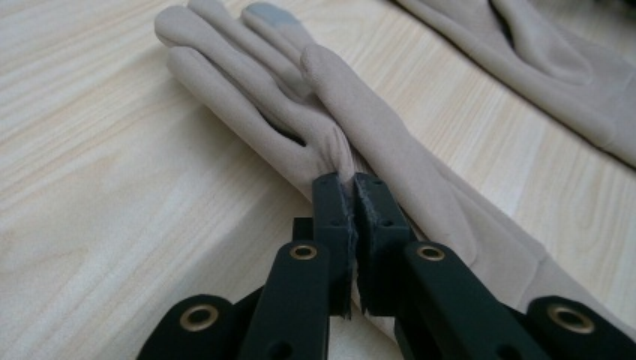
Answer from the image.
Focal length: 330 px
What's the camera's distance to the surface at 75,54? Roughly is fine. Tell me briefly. 14 centimeters.
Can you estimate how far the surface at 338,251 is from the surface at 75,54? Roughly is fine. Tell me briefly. Close to 15 centimeters.
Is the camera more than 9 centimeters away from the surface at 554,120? Yep.
